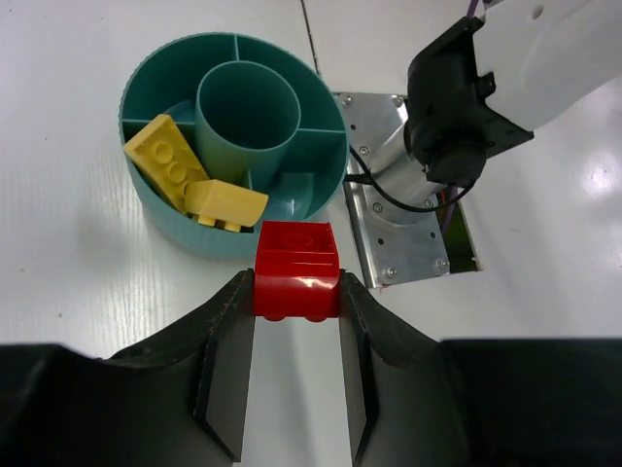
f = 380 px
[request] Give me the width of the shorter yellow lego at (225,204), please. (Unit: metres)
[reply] 0.022 m
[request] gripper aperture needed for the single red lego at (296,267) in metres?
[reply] 0.032 m
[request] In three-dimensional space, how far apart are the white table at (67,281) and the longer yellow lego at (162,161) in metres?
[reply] 0.127 m
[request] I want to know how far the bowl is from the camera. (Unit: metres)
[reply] 0.235 m
